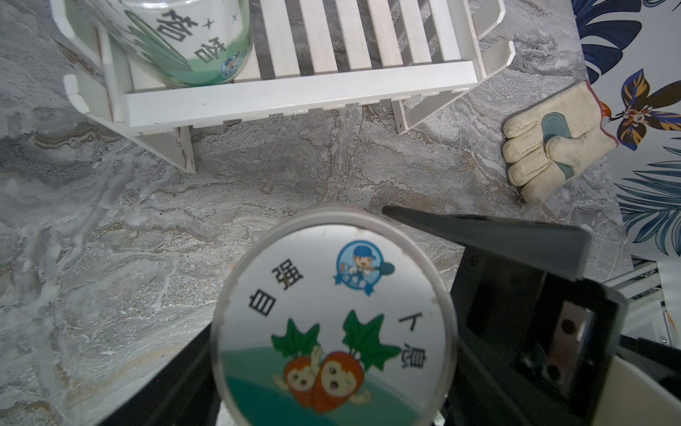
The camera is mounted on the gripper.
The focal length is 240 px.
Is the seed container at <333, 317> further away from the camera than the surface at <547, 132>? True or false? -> false
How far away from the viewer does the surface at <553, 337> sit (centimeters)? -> 13 cm from the camera.
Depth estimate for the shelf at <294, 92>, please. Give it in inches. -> Estimated at 7 in.
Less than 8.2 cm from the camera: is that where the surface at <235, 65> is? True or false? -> false
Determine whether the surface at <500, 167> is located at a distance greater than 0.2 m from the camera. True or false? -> true
